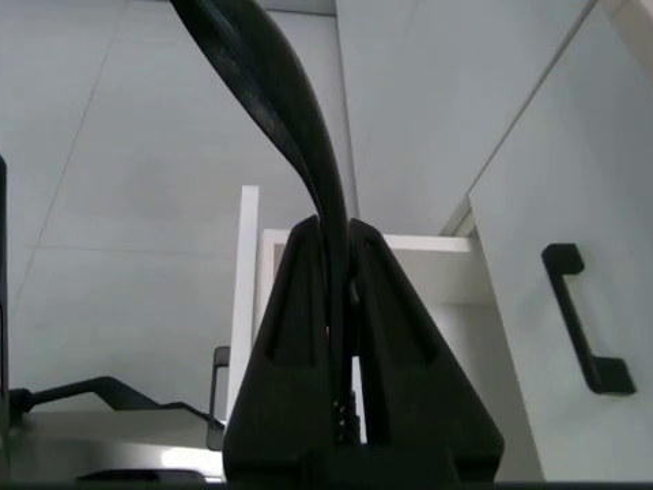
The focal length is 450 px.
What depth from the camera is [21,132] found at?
3.846 ft

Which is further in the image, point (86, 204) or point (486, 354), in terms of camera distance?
point (86, 204)

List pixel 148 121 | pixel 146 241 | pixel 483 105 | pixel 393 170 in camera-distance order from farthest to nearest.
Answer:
pixel 148 121, pixel 146 241, pixel 393 170, pixel 483 105

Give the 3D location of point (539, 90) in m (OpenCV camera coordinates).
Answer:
(0.183, -0.133, 0.391)

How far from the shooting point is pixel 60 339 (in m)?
0.889

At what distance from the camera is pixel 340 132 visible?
123.5 cm

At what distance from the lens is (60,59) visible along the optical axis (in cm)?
133.3

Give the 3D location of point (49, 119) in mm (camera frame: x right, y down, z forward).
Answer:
(-779, -354, 1204)

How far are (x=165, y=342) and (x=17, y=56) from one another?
110.5 centimetres

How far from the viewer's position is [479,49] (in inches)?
20.10

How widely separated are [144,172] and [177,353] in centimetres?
50.0

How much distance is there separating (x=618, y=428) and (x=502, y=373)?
273mm

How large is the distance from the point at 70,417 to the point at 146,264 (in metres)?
0.445

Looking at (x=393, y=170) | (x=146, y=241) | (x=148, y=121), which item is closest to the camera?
(x=393, y=170)

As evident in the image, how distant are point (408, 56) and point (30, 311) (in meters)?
0.918

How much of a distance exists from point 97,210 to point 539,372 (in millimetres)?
1027

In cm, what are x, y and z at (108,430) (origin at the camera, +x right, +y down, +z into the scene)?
(-29.9, 25.4, 58.9)

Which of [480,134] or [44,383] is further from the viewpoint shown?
[44,383]

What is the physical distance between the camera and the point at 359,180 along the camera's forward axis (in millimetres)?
1110

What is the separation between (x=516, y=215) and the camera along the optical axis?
1.359 feet

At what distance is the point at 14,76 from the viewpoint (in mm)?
1283

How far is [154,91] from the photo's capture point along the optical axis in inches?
50.15

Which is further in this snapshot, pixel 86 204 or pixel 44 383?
pixel 86 204
